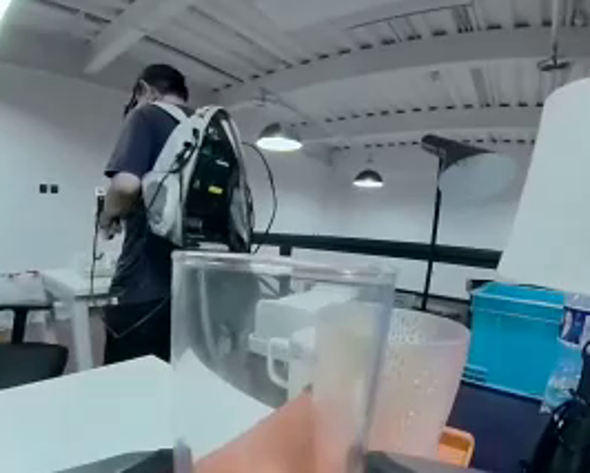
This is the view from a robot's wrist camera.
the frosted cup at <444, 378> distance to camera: 14 centimeters.
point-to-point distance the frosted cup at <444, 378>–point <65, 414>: 38 centimeters.
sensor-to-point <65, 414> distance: 29 centimeters.
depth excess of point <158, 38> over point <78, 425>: 289 centimeters.
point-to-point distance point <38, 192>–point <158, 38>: 199 centimeters.
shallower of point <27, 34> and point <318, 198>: Point <27, 34>.
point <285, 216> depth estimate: 495 centimeters.
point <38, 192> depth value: 290 centimeters.
